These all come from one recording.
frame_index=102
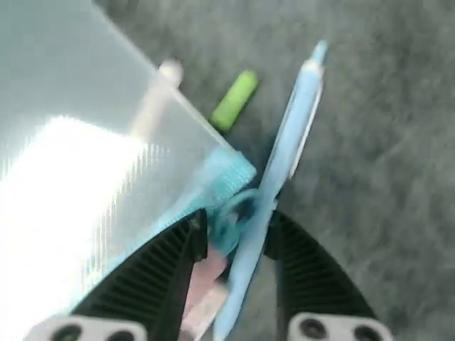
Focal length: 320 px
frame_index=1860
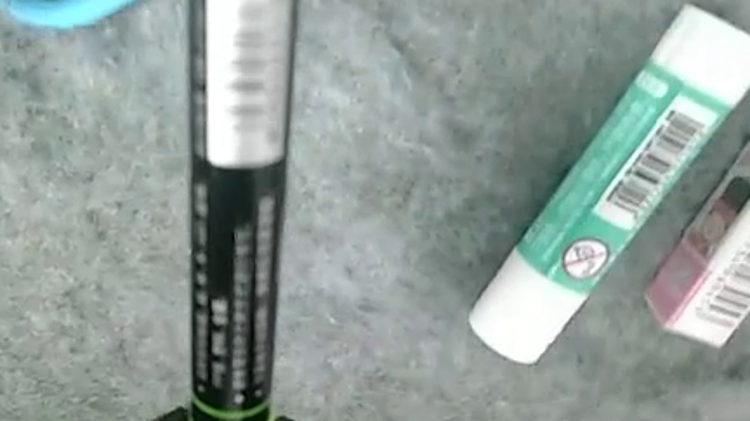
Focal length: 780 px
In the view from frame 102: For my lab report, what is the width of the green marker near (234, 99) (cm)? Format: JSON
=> {"estimate_cm": 1.0}
